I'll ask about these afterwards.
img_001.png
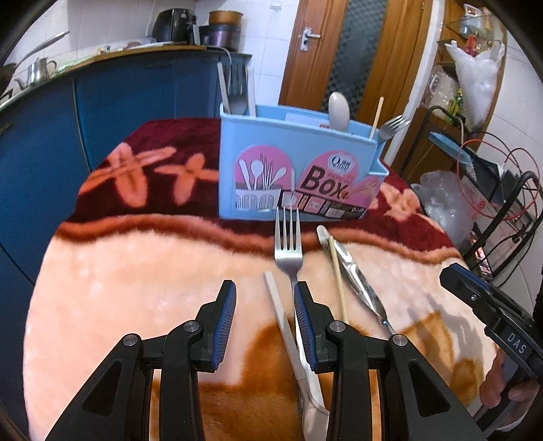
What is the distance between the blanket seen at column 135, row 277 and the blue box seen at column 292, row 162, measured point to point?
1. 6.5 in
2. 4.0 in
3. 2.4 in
1
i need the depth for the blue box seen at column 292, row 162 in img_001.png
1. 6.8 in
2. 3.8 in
1
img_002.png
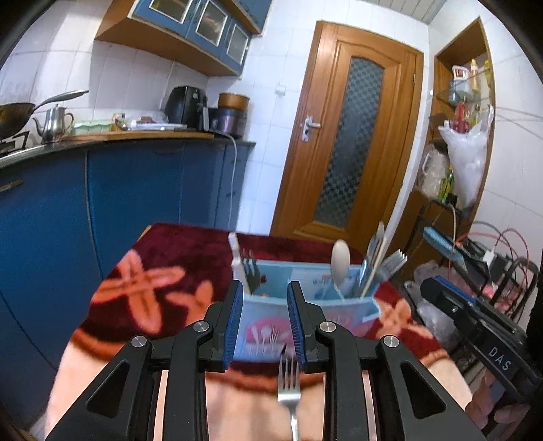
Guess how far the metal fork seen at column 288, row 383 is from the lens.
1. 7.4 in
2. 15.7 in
1
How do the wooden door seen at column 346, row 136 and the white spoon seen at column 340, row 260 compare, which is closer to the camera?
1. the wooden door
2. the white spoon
2
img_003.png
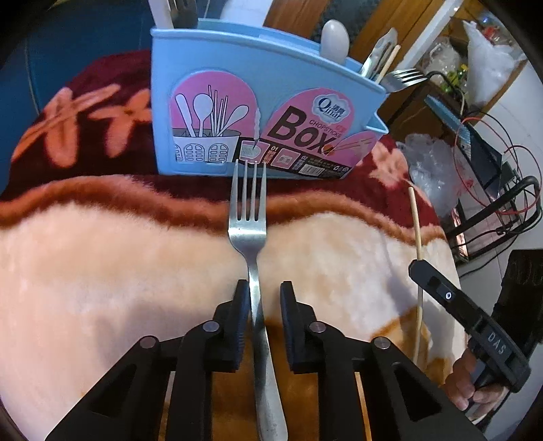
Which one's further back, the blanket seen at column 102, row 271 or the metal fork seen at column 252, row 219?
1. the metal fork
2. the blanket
1
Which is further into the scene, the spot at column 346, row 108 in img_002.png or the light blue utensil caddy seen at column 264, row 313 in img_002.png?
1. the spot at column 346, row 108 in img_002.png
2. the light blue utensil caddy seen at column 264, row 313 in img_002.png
1
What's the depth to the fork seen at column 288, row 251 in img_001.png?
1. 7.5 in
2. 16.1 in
1
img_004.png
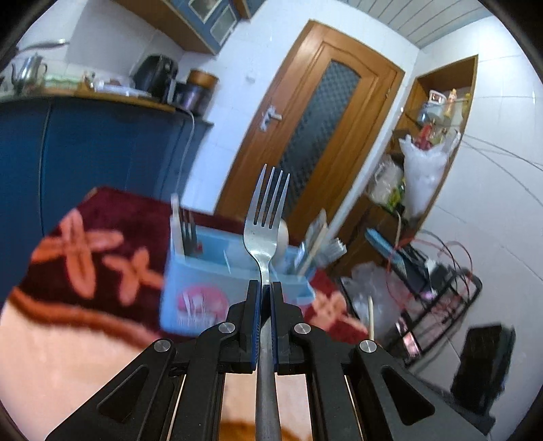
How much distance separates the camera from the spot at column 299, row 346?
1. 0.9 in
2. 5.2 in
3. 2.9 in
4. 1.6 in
3
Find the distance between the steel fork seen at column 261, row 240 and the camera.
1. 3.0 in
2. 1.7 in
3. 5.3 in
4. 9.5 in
3
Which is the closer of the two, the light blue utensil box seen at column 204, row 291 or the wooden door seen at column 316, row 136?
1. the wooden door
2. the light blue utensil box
2
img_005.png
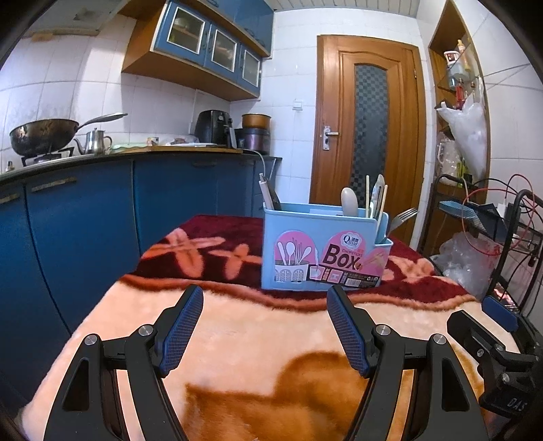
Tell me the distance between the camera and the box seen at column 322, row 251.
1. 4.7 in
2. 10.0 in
2
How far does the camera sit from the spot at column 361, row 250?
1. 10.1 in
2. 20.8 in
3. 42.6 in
1
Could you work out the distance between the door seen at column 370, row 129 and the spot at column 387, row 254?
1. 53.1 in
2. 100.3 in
1
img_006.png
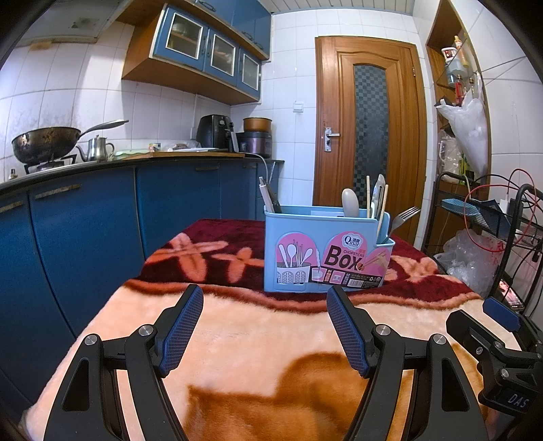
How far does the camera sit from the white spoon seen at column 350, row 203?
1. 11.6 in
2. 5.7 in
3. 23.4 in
1
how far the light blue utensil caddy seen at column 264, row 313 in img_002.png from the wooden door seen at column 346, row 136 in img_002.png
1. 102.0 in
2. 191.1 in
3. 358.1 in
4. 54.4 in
4
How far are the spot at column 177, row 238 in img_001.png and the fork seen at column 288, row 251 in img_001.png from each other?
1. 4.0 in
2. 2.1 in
1
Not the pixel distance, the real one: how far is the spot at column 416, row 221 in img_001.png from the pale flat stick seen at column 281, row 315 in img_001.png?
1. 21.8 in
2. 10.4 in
2
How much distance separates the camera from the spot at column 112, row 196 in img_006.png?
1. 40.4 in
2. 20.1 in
2
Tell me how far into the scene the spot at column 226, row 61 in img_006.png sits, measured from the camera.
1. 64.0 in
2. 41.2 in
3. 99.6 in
2
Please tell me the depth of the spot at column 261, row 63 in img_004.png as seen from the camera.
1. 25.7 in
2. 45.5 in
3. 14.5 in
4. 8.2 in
2
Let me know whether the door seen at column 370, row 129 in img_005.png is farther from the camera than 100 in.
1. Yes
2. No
2
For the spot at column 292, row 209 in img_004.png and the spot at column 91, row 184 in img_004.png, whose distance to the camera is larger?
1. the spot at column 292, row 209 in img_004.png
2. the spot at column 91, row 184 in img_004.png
1
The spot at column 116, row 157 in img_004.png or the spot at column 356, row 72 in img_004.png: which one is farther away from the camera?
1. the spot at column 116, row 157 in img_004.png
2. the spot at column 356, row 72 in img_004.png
2
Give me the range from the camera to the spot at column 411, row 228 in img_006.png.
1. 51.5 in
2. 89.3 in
1
